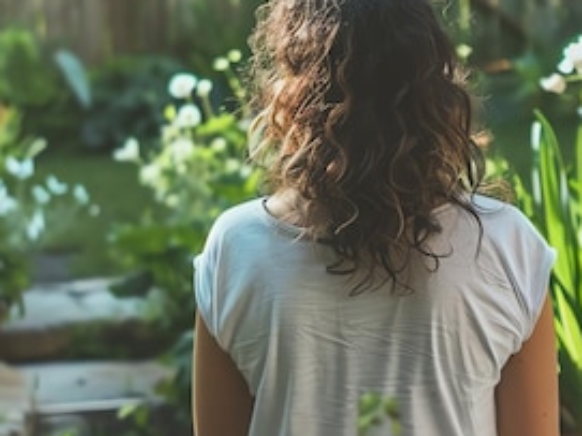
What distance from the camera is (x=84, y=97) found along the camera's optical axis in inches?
419

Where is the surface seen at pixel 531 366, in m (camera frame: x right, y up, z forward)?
(0.30, -0.18, 2.37)

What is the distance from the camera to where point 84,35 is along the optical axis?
12159 mm

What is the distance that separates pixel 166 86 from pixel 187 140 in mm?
5207

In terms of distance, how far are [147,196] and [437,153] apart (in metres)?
6.40

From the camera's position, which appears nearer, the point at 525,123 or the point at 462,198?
the point at 462,198

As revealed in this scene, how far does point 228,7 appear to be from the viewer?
1220 cm

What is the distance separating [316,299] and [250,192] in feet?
9.55

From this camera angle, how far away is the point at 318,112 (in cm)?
226

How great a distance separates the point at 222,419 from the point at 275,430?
15 centimetres

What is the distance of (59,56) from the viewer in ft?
36.6

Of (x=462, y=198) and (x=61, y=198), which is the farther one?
(x=61, y=198)

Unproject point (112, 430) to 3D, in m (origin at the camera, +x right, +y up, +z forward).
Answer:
(-0.47, -0.56, 5.06)

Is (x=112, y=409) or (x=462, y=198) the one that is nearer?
(x=462, y=198)

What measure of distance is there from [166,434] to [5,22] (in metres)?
7.39

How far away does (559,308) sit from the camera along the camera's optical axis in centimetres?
408

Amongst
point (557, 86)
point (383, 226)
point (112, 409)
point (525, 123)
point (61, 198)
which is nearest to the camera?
point (383, 226)

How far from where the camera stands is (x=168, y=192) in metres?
5.60

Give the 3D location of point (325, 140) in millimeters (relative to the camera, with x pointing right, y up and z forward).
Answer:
(41, 91, 2252)

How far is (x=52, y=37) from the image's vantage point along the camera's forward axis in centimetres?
1207

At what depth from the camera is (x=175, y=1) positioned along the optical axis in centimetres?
1223

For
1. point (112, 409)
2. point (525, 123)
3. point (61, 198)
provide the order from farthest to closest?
1. point (525, 123)
2. point (61, 198)
3. point (112, 409)

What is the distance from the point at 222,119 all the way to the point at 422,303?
3.35 m
